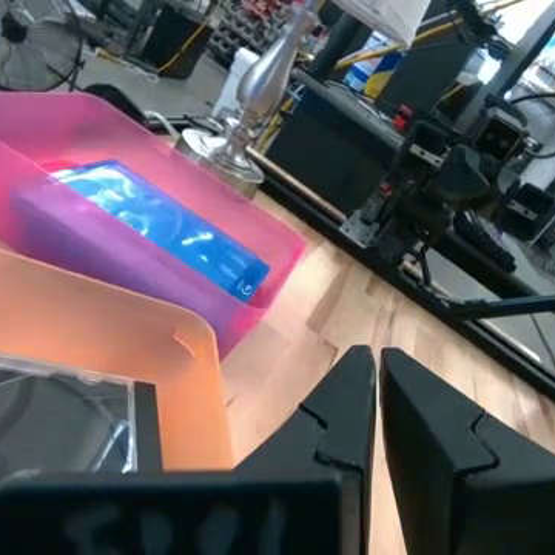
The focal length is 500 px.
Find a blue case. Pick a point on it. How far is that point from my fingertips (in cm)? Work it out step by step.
Where the fingertips would meet: pixel (380, 369), depth ≈ 11.0 cm
Blue case: pixel (105, 182), depth ≈ 39.6 cm
Forward = object depth − fingertip depth = 39.6 − 11.0 = 28.6 cm
Right of the fingertips ≈ -19.2 cm
Down from the fingertips ≈ -9.9 cm
Straight-line distance = √(forward² + right² + down²) = √(28.6² + (-19.2)² + (-9.9)²) = 35.8 cm
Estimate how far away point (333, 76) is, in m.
1.20
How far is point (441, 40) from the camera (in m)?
1.29
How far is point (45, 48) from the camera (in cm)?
233.8
